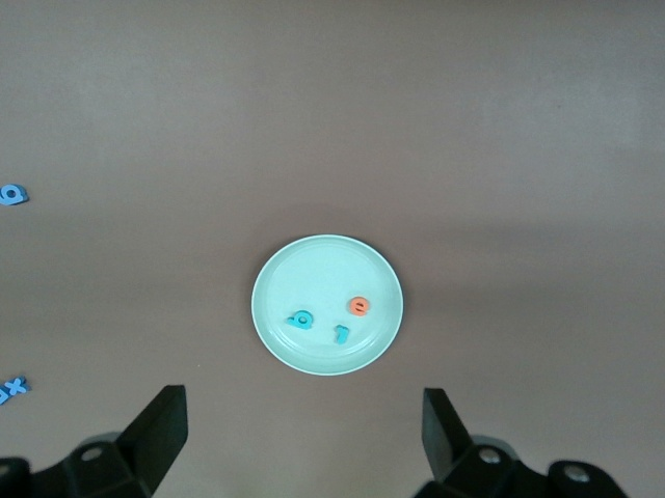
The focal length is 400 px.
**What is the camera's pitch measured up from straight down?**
14°.

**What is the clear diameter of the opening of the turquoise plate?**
18.7 cm.

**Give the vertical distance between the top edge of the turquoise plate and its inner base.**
1.8 cm.

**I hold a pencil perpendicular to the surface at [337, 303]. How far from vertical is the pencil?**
1°.

